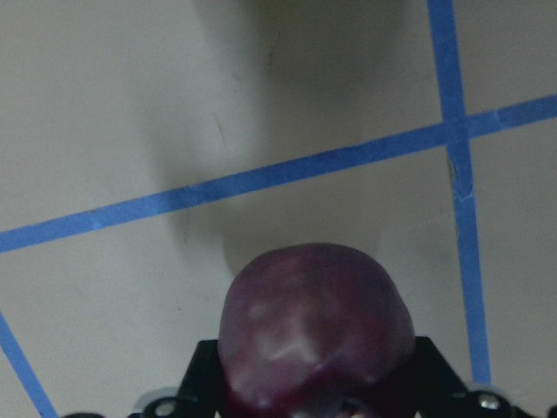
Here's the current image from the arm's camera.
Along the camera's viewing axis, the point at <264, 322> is 13.3 cm out.
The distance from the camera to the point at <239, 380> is 12.9 cm.
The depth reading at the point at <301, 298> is 13.3 cm.
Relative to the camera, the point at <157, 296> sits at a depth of 20.8 cm.
